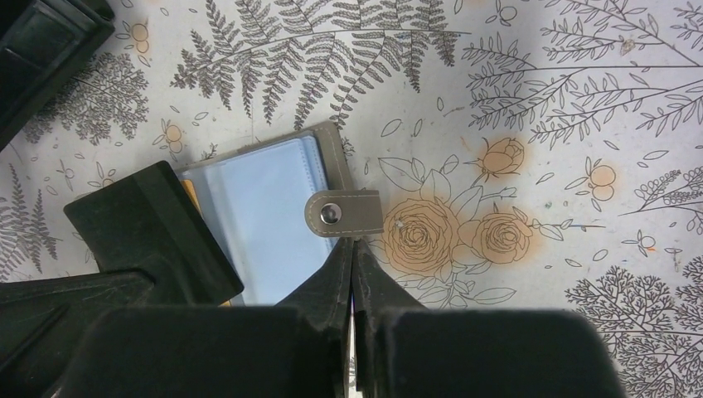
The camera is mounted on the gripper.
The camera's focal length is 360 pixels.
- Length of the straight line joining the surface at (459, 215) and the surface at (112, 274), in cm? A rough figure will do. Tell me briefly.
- Roughly 18 cm.
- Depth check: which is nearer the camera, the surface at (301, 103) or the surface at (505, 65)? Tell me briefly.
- Should be the surface at (505, 65).
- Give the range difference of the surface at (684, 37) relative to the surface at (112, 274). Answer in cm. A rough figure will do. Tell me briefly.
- Just about -3 cm.
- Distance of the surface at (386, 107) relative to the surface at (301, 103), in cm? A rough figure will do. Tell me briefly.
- 5 cm or so.
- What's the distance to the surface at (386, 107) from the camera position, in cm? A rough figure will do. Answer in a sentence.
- It's about 18 cm away.
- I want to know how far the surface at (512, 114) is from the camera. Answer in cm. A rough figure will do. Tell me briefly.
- 17 cm.
